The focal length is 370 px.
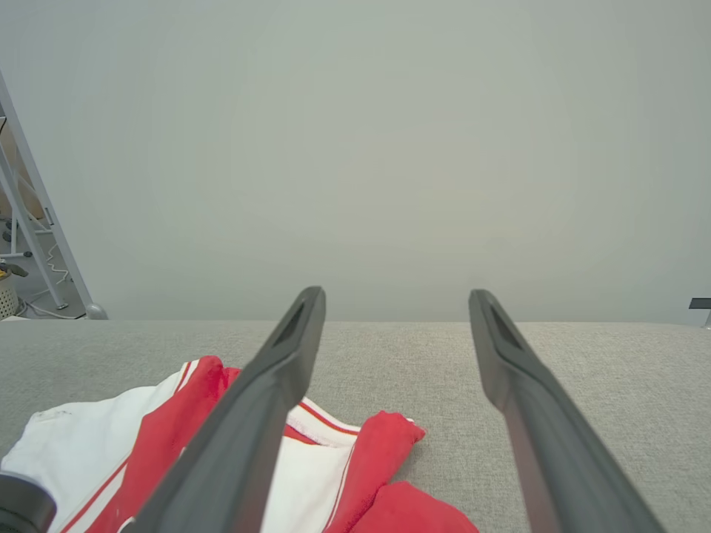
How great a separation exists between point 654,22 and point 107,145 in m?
0.82

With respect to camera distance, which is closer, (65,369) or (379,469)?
(379,469)

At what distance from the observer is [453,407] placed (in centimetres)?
28.3

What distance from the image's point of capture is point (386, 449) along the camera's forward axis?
211 millimetres

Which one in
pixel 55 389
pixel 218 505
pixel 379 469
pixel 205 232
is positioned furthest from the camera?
pixel 205 232

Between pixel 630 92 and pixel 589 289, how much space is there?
11.44 inches

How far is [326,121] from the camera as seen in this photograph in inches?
21.20

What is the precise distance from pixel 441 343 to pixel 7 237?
9.491ft

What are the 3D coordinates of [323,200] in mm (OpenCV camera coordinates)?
(-51, -105, 590)

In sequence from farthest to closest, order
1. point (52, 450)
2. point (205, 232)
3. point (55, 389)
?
point (205, 232)
point (55, 389)
point (52, 450)

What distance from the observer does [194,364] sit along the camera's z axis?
1.100ft

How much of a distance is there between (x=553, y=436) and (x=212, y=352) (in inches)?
14.82

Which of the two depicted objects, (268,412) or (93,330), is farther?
(93,330)

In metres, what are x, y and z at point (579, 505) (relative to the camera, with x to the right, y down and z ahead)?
(0.034, 0.036, 0.051)

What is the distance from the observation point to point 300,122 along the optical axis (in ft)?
1.79

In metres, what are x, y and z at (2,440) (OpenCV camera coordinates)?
(-0.279, 0.138, 0.293)

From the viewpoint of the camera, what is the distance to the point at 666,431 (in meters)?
0.24

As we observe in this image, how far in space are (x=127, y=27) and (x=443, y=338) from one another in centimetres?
62.9

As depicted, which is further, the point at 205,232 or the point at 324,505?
the point at 205,232

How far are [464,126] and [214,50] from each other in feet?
1.23

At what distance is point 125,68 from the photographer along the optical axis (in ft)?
1.88

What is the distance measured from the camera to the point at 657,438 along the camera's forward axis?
0.24 metres

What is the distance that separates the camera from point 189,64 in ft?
1.80
